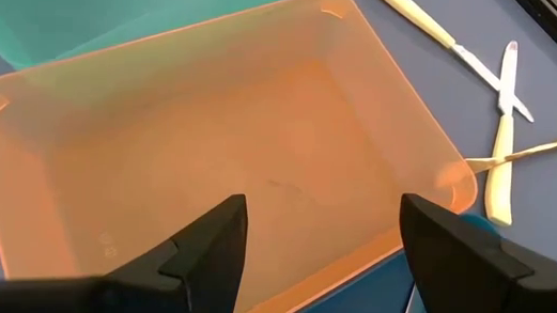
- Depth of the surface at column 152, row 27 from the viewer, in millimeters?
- 301 millimeters
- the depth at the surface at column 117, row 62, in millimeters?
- 222 millimeters
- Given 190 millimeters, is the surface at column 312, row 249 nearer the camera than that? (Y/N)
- N
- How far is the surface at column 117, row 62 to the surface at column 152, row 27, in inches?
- 3.7 inches
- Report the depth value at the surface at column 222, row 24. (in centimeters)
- 23.5 centimeters
